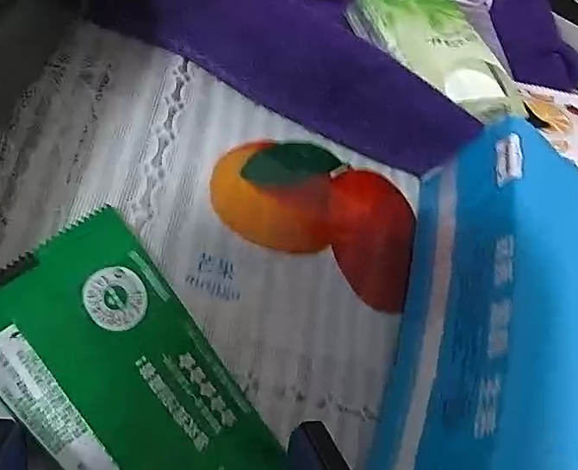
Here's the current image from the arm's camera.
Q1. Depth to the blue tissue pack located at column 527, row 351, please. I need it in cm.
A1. 12.3

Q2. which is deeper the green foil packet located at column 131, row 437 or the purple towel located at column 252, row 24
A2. purple towel

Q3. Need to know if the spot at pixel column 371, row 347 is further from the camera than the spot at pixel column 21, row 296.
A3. Yes.

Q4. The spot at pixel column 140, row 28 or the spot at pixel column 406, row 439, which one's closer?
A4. spot at pixel column 406, row 439

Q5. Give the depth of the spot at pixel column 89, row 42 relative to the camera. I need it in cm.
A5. 15.8

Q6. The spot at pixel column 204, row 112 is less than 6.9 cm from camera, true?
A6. No.

